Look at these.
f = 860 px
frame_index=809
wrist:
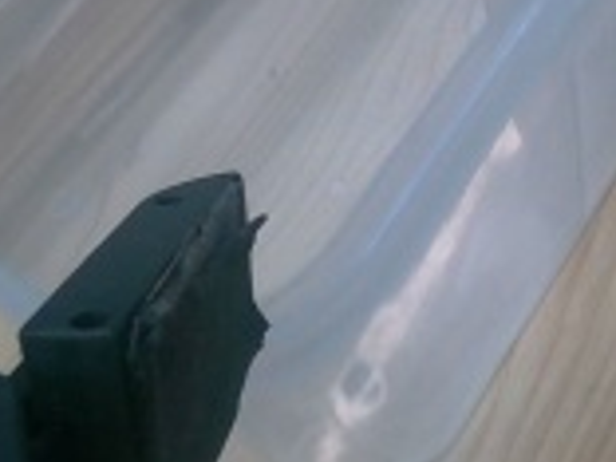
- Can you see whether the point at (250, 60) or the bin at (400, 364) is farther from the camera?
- the point at (250, 60)
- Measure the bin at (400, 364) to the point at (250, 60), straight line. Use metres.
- 0.121 m
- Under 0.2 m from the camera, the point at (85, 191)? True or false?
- false
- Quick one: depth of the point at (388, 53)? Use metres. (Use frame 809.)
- 0.270 m
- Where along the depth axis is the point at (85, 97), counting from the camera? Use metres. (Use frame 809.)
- 0.304 m
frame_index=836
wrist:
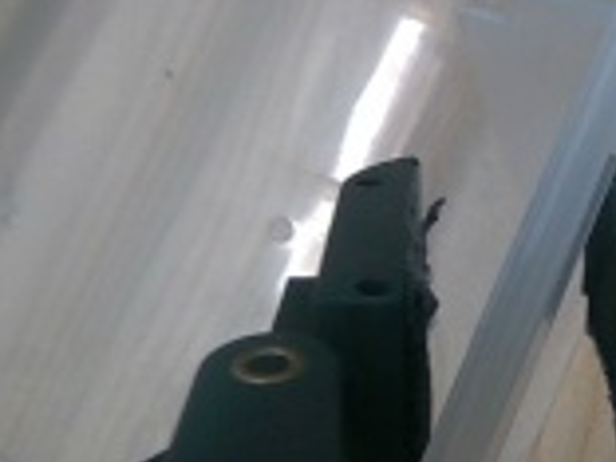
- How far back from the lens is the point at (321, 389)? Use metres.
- 0.074 m
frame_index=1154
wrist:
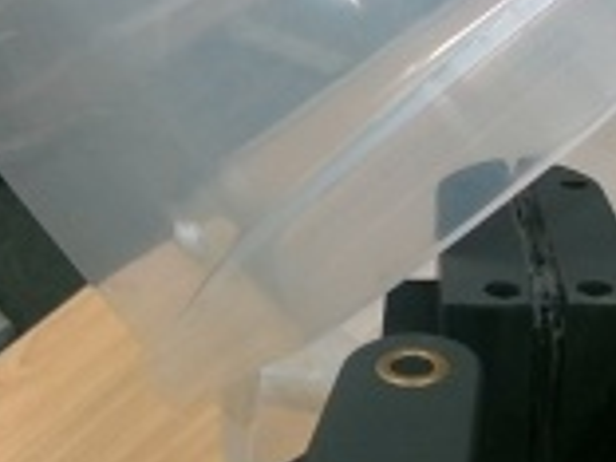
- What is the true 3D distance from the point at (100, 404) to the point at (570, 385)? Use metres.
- 0.330 m
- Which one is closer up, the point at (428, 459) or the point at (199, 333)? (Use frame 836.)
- the point at (428, 459)
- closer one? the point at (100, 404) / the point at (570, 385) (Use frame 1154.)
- the point at (570, 385)
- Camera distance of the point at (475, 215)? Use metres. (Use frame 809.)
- 0.232 m
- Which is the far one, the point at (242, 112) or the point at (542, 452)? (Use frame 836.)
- the point at (242, 112)
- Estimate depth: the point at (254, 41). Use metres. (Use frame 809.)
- 0.291 m
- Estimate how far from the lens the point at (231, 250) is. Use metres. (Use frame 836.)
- 0.199 m
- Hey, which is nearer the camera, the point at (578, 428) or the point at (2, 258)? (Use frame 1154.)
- the point at (578, 428)
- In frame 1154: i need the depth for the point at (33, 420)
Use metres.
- 0.392 m
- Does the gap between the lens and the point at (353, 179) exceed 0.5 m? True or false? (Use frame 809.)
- false
